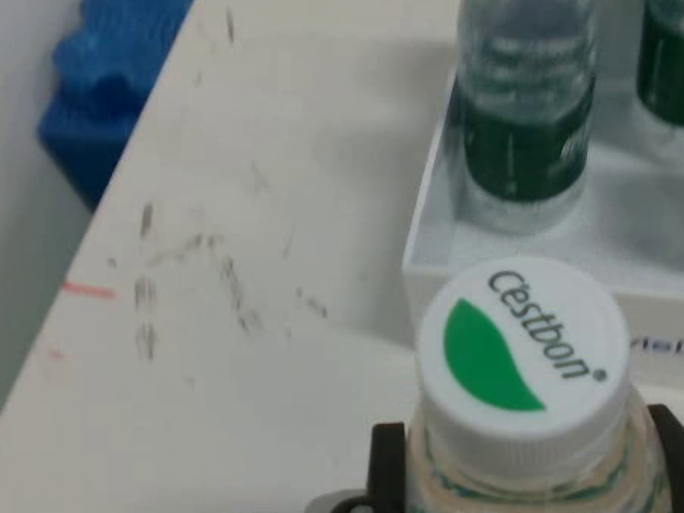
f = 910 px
The cap at [524, 342] measures 32 millimeters across.
In camera coordinates, the cap at [524, 342] has a depth of 143 millimeters.
